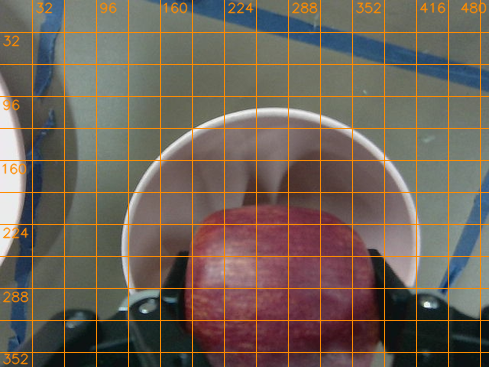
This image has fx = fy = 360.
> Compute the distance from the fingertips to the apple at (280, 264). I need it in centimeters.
about 4.0 centimeters
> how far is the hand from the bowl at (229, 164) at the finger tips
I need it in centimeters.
about 6.1 centimeters
